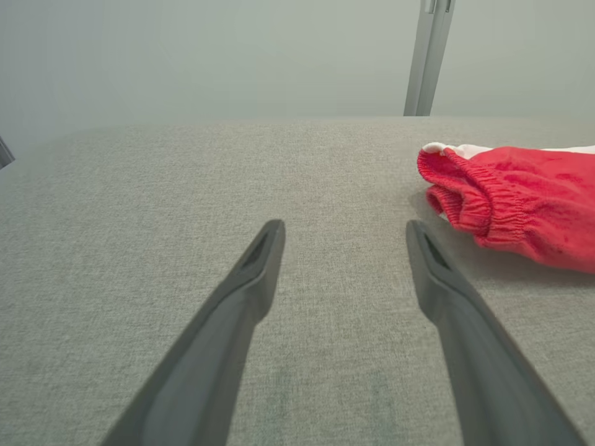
need distance the point at [348, 168] to the point at [74, 107]
Report lengths in mm. 645
Please estimate how far the point at [55, 133] lies from the point at [474, 334]. Report lengths in mm. 854
Could you check if the point at [168, 21] is closer to the camera than 1000 millimetres? Yes or no? yes
